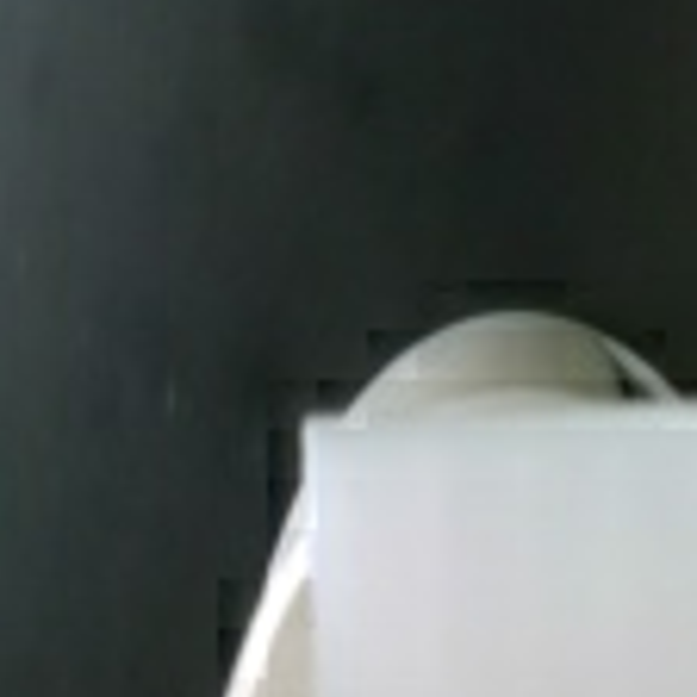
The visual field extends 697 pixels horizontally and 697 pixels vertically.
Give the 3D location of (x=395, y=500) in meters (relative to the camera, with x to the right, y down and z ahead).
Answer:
(0.004, 0.007, 0.081)

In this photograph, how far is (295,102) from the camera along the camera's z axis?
166mm

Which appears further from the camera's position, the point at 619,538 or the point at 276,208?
the point at 276,208

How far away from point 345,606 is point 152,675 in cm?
10.8

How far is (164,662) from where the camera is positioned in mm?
182

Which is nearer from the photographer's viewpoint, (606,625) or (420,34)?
(606,625)

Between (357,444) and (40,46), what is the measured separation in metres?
0.11

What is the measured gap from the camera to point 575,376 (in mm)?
159

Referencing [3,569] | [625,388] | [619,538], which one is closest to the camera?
[619,538]

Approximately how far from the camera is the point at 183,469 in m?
0.18

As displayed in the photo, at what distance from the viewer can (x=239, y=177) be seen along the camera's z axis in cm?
16.9

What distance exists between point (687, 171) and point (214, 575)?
9.1 centimetres

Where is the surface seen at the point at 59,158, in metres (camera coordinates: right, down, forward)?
(-0.048, -0.018, 0.172)

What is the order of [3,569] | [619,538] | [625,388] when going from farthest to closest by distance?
[3,569] → [625,388] → [619,538]

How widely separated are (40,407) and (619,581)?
12.5 cm

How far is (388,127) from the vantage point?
6.48 inches

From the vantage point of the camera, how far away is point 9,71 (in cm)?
17.1

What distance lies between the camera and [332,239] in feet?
0.55

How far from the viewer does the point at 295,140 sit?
16.7cm

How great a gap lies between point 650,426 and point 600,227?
0.292 ft

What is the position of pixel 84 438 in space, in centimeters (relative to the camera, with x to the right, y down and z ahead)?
(-4.5, 0.9, 17.8)

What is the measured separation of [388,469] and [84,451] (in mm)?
109
